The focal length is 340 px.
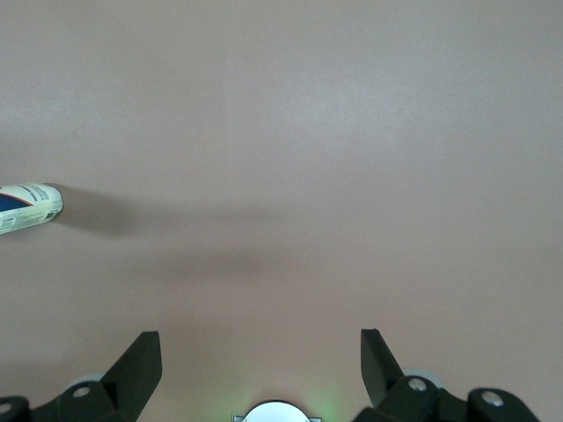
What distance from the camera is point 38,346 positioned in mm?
692

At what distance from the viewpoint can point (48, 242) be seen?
0.650 m

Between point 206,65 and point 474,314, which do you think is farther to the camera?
point 474,314

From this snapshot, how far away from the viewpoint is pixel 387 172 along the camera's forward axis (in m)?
0.612

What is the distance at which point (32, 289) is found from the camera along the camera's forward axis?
2.193ft

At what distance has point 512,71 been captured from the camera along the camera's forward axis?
0.574 metres

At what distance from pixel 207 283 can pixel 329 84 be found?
43.0 cm

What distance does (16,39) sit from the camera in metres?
0.585

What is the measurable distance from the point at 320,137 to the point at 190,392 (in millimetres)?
580

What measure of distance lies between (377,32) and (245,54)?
0.226 metres

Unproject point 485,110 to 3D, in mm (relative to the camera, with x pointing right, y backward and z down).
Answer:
(351, -587, -178)

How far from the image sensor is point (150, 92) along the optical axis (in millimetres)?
596

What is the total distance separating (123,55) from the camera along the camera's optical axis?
1.923 ft

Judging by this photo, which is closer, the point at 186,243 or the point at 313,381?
the point at 186,243

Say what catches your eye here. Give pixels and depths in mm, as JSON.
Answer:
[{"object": "can", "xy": [28, 207], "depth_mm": 548}]

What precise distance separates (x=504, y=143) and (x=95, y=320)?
84.4 cm

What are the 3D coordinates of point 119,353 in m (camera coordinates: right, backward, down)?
(-0.336, -0.691, 0.290)

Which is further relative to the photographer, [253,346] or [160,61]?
[253,346]
